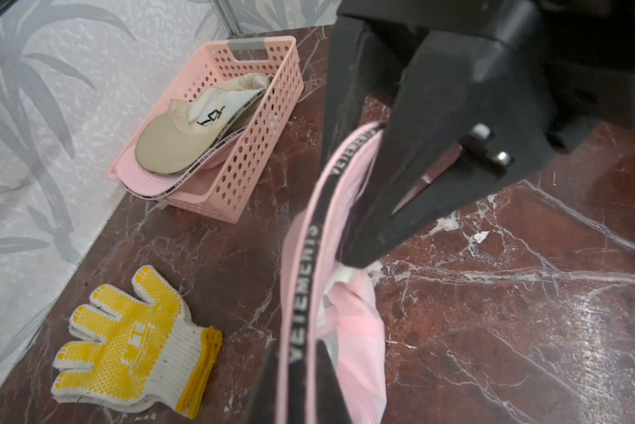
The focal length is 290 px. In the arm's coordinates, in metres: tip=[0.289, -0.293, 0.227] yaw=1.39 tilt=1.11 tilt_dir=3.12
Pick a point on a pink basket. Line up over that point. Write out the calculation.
Pink basket: pixel (214, 193)
Going straight down, the gripper lands at: (371, 389)
Error right in the picture ≈ -0.150 m
Error up in the picture ≈ 0.189 m
Picture right, in the arm's axes = (cos(yaw), sin(yaw)) = (cos(1.39), sin(1.39)) = (0.180, 0.984)
Picture up, in the arm's axes = (-sin(yaw), cos(yaw)) = (-0.984, 0.180)
Move = error right × picture right + error up × picture up = -0.150 × (0.180, 0.984) + 0.189 × (-0.984, 0.180) = (-0.213, -0.114) m
New position = tip + move = (0.289, -0.293) + (-0.213, -0.114) = (0.076, -0.407) m
Distance to move = √((-0.213)² + (-0.114)²) = 0.242 m
Lined up to begin with (within 0.02 m)? 0.242 ≥ 0.02, so no
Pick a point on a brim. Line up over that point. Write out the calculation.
Brim: pixel (152, 186)
Going straight down, the gripper lands at: (371, 389)
Error right in the picture ≈ -0.231 m
Error up in the picture ≈ 0.203 m
Picture right, in the arm's axes = (cos(yaw), sin(yaw)) = (cos(1.39), sin(1.39)) = (0.180, 0.984)
Picture up, in the arm's axes = (-sin(yaw), cos(yaw)) = (-0.984, 0.180)
Move = error right × picture right + error up × picture up = -0.231 × (0.180, 0.984) + 0.203 × (-0.984, 0.180) = (-0.241, -0.191) m
New position = tip + move = (0.289, -0.293) + (-0.241, -0.191) = (0.048, -0.484) m
Distance to move = √((-0.241)² + (-0.191)²) = 0.308 m
Lined up to begin with (within 0.02 m)? 0.308 ≥ 0.02, so no
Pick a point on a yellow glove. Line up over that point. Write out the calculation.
Yellow glove: pixel (144, 357)
Going straight down, the gripper lands at: (371, 389)
Error right in the picture ≈ -0.255 m
Error up in the picture ≈ 0.034 m
Picture right, in the arm's axes = (cos(yaw), sin(yaw)) = (cos(1.39), sin(1.39)) = (0.180, 0.984)
Picture up, in the arm's axes = (-sin(yaw), cos(yaw)) = (-0.984, 0.180)
Move = error right × picture right + error up × picture up = -0.255 × (0.180, 0.984) + 0.034 × (-0.984, 0.180) = (-0.079, -0.245) m
New position = tip + move = (0.289, -0.293) + (-0.079, -0.245) = (0.210, -0.538) m
Distance to move = √((-0.079)² + (-0.245)²) = 0.257 m
Lined up to begin with (within 0.02 m)? 0.257 ≥ 0.02, so no
